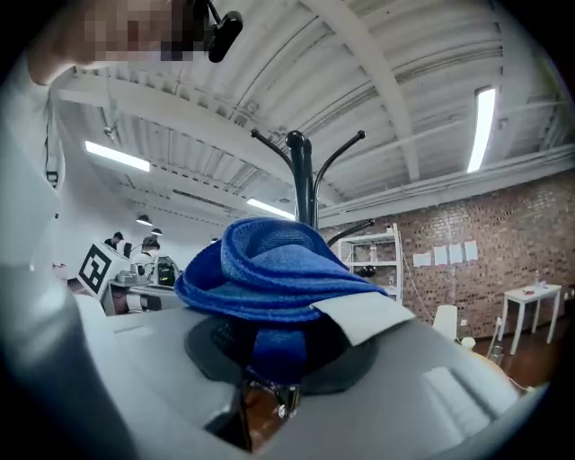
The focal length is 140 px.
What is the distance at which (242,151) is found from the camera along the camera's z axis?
1424 millimetres

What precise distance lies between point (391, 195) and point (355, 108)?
148.3 centimetres

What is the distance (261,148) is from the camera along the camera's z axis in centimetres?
156.7

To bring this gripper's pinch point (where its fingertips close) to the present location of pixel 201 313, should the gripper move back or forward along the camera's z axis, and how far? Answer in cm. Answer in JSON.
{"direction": "back", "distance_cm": 4.2}

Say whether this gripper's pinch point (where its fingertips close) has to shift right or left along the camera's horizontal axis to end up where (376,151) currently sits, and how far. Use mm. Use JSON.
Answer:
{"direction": "right", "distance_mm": 997}

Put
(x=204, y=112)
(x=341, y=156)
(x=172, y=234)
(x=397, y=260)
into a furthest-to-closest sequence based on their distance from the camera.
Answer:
(x=172, y=234), (x=341, y=156), (x=397, y=260), (x=204, y=112)

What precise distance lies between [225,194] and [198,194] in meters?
0.614

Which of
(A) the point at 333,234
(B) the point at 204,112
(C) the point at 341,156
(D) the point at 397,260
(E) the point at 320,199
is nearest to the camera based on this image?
(B) the point at 204,112

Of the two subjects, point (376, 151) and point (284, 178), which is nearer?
point (376, 151)

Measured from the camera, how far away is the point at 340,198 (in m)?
2.733

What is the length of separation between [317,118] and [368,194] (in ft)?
6.799

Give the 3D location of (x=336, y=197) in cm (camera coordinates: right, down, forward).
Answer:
(101.6, -58.2, 262.9)

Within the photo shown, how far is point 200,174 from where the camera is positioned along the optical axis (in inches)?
93.20

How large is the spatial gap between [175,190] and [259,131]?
236.5cm

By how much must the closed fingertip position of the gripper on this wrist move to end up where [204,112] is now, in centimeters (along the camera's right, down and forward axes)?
(-90.2, -131.2, 100.3)

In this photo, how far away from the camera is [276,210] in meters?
2.488

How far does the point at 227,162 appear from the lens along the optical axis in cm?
204.5

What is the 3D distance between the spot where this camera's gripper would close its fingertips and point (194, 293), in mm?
63

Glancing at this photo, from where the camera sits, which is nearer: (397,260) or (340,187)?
(397,260)

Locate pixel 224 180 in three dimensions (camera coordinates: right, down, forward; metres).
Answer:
(-1.272, -0.939, 2.568)

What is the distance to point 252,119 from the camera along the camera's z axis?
1.323 metres

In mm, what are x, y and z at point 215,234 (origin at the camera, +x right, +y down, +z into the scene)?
(-3422, 436, 6106)

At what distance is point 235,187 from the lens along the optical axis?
9.271 ft

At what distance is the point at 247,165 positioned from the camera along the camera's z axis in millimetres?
2140

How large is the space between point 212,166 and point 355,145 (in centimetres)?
231.6

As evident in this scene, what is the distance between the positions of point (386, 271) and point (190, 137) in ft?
12.183

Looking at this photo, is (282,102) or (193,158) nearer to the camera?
(282,102)
